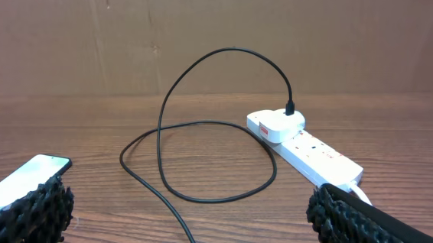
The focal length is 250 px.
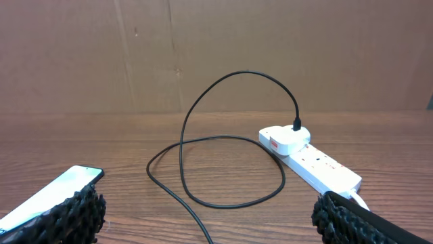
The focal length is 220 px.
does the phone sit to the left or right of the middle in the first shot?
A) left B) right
A
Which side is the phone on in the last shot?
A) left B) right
A
